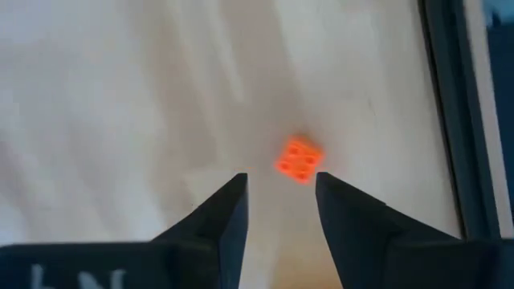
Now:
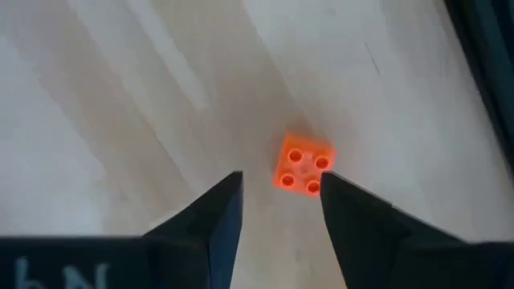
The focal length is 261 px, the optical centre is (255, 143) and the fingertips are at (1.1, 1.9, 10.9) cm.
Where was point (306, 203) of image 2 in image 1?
[297, 187]
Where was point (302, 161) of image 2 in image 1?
[297, 156]
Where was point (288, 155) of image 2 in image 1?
[289, 149]
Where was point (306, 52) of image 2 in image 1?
[321, 82]
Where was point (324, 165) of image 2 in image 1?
[311, 162]
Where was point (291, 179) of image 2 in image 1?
[288, 166]
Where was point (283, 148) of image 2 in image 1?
[287, 143]
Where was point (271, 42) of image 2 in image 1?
[300, 71]
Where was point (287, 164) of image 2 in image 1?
[287, 155]
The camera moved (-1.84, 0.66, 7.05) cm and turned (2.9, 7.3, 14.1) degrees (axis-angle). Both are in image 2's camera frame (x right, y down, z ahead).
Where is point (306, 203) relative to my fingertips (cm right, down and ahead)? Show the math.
Match in image 1: (297, 187)
Lens distortion: small
With the camera's turn undone = (297, 187) rotated by (-2.9, -7.3, -14.1) degrees = (275, 192)
Parallax in x = 275 - 306 = -31 px
Pixels from centre = 275 - 255 = 20 px
Depth = (focal length * move right - pixels from centre * move ahead) / parallax = (261 * (-1.84) - 20 * 7.05) / (-31) = (-480.24 - 141) / (-31) = -621.24 / (-31) = 20.0 cm
Right of the camera = (x - centre x) * depth / focal length = (306 - 255) * 20.0 / 261 = 3.9 cm
Down from the camera = (y - centre y) * depth / focal length = (203 - 143) * 20.0 / 261 = 4.6 cm
Offset = (right, down, depth) - fingertips = (3.9, 4.6, 20.0) - (1.1, 1.9, 10.9) = (2.8, 2.7, 9.1) cm
If I closed now, would that point be between the fingertips? no
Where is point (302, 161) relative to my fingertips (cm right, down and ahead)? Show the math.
Match in image 1: (297, 156)
Lens distortion: small
With the camera's turn undone = (297, 156) rotated by (-2.9, -7.3, -14.1) degrees = (267, 162)
Parallax in x = 267 - 302 = -35 px
Pixels from centre = 267 - 255 = 12 px
Depth = (focal length * move right - pixels from centre * move ahead) / parallax = (261 * (-1.84) - 12 * 7.05) / (-35) = (-480.24 - 84.6) / (-35) = -564.84 / (-35) = 16.1 cm
Right of the camera = (x - centre x) * depth / focal length = (302 - 255) * 16.1 / 261 = 2.9 cm
Down from the camera = (y - centre y) * depth / focal length = (161 - 143) * 16.1 / 261 = 1.1 cm
Offset = (right, down, depth) - fingertips = (2.9, 1.1, 16.1) - (1.1, 1.9, 10.9) = (1.8, -0.8, 5.2) cm
If I closed now, would that point be between the fingertips? no
